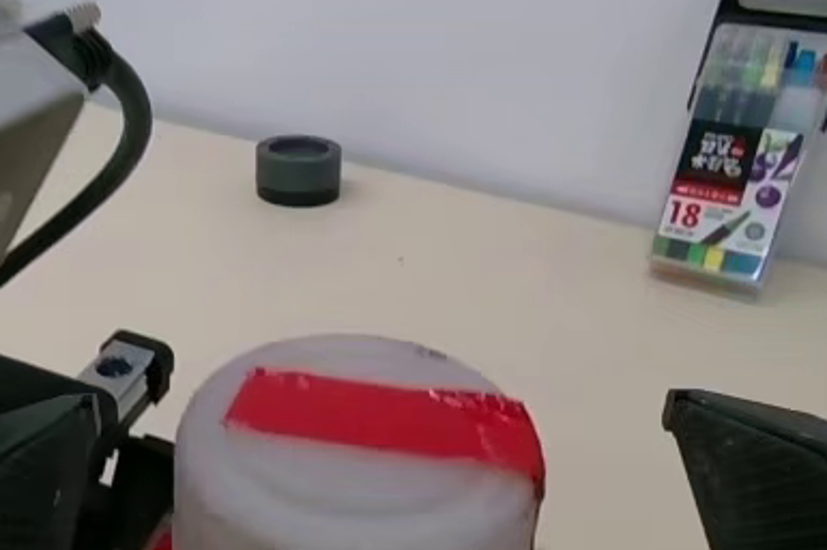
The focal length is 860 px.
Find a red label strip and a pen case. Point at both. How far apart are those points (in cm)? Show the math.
Red label strip: at (293, 404), depth: about 9.0 cm
Pen case: at (785, 31), depth: about 54.7 cm
Difference in the image plane: about 38.0 cm
Depth difference = 54.7 - 9.0 = 45.7 cm
Distance = sqrt(difference in the image plane^2 + depth difference^2) = sqrt(38.0^2 + 45.7^2) = 59.4 cm
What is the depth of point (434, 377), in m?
0.097
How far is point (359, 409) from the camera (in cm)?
9.0
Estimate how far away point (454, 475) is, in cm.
8.5
